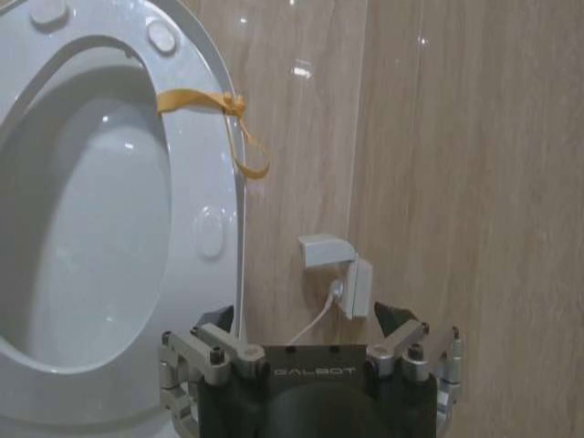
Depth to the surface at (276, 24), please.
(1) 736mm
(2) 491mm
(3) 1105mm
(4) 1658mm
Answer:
1
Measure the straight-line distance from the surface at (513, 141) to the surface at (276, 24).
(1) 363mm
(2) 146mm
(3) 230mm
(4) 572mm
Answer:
4
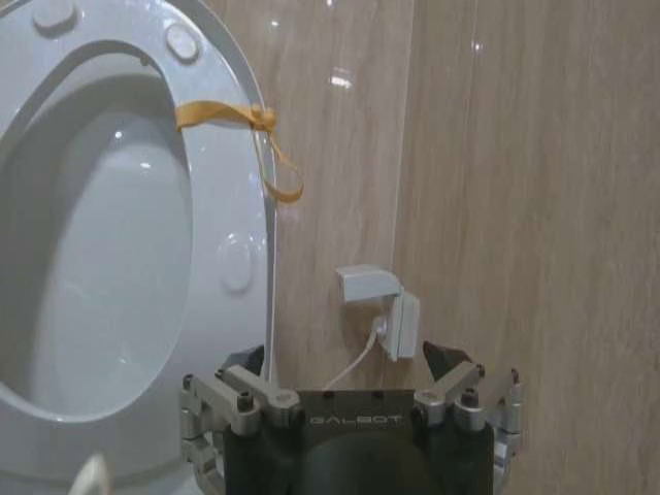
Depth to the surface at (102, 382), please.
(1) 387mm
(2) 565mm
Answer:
1
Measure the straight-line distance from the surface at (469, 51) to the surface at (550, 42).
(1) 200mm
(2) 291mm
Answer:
1
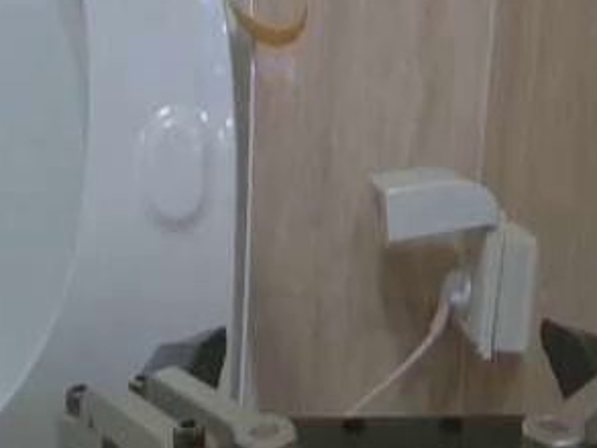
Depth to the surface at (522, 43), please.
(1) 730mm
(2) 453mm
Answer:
1
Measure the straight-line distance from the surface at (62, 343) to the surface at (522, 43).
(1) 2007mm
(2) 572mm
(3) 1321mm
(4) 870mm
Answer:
2
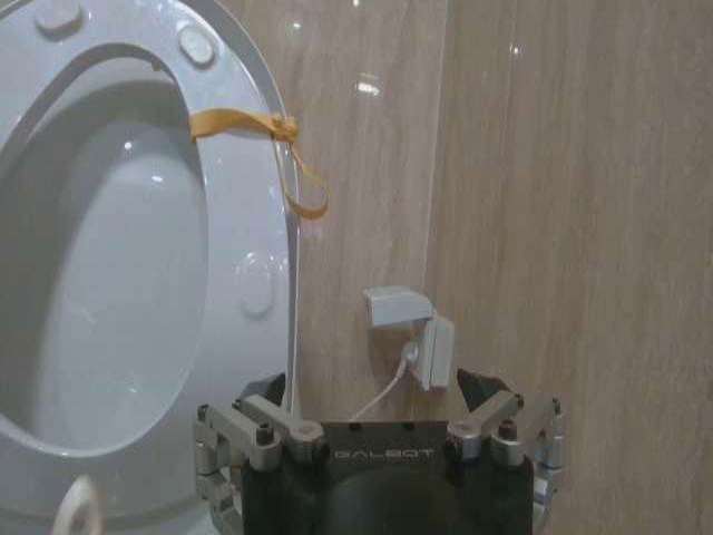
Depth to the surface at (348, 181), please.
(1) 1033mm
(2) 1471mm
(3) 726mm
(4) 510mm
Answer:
3
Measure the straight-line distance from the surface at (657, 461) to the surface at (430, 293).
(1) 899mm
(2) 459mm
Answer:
2
